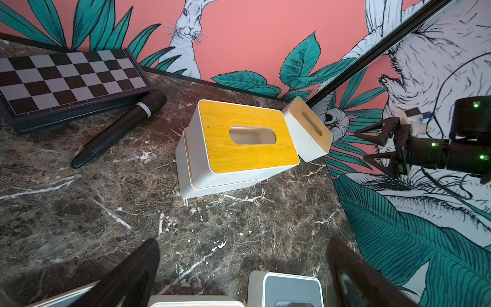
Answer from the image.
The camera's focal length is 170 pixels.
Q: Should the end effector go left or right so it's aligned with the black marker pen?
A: Left.
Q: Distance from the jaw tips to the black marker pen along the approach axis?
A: Around 11 in.
